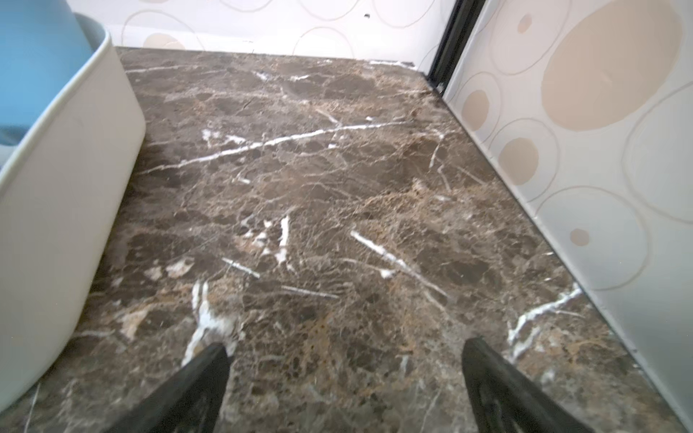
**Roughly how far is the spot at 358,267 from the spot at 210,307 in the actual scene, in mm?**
101

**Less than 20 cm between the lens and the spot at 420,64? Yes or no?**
No

